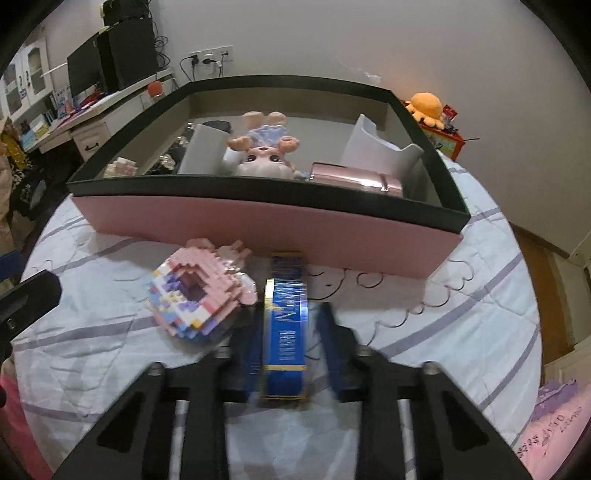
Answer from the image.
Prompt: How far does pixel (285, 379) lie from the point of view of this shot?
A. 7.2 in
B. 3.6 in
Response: B.

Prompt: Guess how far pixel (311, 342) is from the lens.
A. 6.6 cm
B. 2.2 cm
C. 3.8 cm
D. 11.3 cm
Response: D.

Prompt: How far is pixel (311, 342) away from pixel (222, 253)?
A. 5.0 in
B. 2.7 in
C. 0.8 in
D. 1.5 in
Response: B.

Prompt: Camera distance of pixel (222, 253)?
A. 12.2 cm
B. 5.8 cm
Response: A.

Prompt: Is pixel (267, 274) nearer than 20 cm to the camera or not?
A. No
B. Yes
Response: B.

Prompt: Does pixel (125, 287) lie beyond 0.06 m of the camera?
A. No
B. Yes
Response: B.

